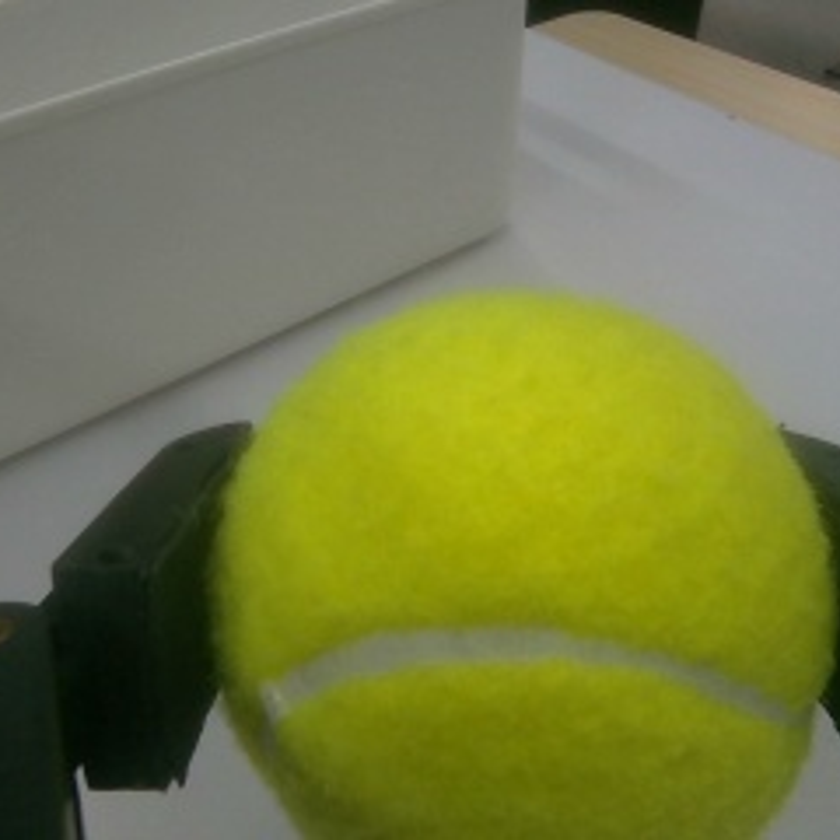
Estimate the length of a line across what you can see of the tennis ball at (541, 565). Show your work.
Real size ≈ 6.1 cm
Opposite edges: (218, 565), (827, 565)
Size in pixels = 827 − 218 = 609 px
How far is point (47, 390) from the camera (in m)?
0.215
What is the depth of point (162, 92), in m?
0.184
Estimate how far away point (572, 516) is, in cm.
6.4
